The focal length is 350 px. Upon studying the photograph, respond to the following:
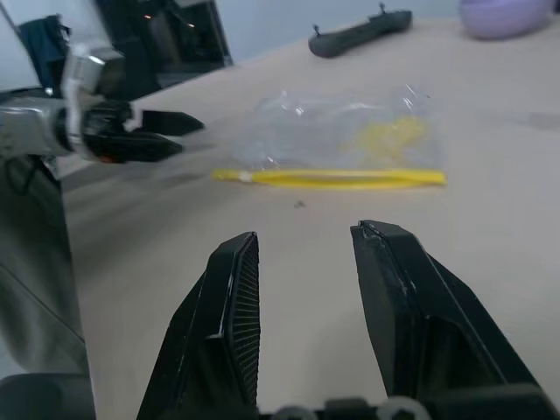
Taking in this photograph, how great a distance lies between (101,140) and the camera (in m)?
0.337

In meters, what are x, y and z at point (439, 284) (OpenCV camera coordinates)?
(0.031, 0.014, 0.064)

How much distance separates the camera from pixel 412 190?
0.249 meters

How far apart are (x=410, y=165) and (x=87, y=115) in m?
0.295

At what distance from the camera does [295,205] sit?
0.263 m

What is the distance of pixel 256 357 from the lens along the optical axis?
76 mm

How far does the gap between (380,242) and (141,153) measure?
32.0 centimetres

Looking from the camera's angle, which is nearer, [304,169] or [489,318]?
[489,318]

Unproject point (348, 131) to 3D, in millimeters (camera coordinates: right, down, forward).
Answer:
(71, -74, 327)

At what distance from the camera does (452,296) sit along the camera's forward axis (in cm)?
6.3

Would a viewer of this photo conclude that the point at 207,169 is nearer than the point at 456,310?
No

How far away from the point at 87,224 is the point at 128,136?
94 mm

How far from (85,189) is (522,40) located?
1.881ft

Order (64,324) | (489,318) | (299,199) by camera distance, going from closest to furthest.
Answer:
(489,318) → (299,199) → (64,324)

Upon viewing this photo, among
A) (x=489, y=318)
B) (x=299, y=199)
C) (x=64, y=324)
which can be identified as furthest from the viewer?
(x=64, y=324)

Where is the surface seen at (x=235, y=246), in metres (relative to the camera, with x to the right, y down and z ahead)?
(-0.009, 0.008, 0.081)

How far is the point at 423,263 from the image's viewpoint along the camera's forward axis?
6.7cm

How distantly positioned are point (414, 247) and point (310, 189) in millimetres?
207

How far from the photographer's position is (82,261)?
0.273 meters

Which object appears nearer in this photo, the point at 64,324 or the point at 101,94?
the point at 101,94

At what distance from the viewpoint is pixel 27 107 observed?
12.90 inches

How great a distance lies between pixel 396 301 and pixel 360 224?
2.8 centimetres

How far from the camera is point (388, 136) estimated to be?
1.014 ft
